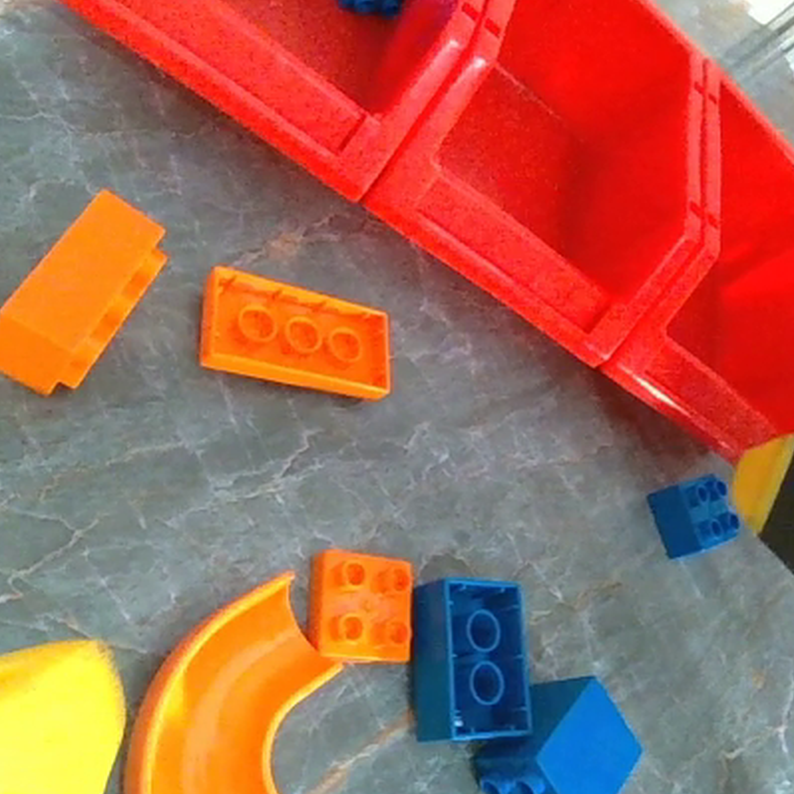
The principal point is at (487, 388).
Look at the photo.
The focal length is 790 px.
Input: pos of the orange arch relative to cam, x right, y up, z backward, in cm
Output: -6.8, -9.0, -19.6
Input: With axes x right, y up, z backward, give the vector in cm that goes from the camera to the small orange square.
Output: -4.0, -6.7, -24.1
